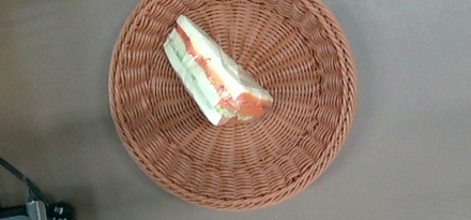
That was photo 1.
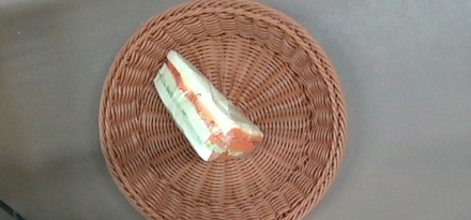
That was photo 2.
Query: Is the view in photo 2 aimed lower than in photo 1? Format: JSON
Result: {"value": "no"}
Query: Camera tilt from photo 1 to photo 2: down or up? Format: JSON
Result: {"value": "up"}
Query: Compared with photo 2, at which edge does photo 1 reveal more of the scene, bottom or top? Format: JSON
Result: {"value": "bottom"}
